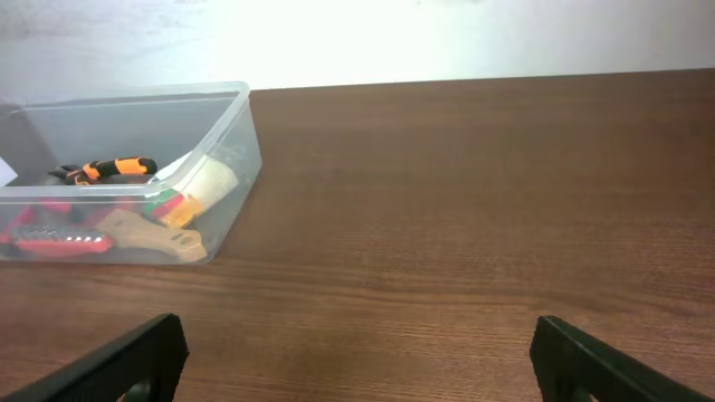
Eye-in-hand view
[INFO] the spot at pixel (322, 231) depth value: 341 millimetres
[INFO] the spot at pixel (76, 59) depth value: 638 millimetres
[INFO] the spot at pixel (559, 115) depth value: 458 millimetres
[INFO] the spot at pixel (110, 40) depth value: 610 millimetres
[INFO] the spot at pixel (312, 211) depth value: 364 millimetres
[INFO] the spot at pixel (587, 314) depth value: 249 millimetres
